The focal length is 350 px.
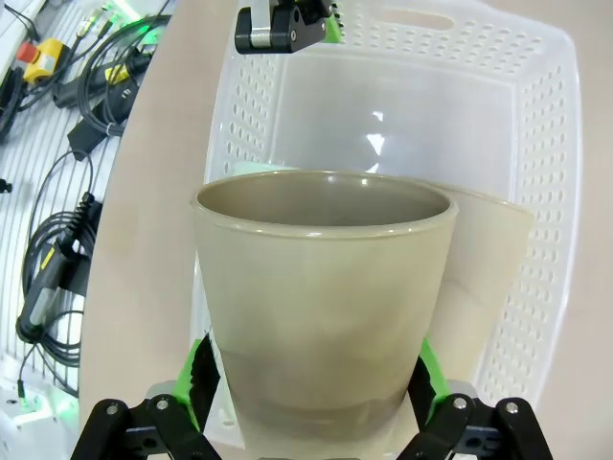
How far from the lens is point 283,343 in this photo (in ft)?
0.28

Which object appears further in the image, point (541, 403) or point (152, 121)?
point (152, 121)

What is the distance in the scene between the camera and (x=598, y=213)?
0.781 ft

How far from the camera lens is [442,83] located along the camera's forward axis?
263mm

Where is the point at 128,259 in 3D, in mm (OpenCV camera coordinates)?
(-160, 14, 283)

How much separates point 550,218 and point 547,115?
0.227ft

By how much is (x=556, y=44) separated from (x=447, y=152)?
0.13 metres

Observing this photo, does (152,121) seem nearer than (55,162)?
Yes

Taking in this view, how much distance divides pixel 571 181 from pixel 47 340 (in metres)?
0.67

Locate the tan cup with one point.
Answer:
(316, 307)

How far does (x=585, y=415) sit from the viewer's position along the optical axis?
219 millimetres

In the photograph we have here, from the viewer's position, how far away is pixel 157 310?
27.5cm

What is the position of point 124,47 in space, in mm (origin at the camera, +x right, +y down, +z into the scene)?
(-301, -319, 450)

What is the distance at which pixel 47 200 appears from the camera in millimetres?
470

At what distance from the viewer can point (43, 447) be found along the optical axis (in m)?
0.36

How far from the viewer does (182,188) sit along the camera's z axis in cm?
28.3

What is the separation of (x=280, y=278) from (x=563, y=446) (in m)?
0.33

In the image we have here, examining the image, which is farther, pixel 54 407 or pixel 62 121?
pixel 62 121
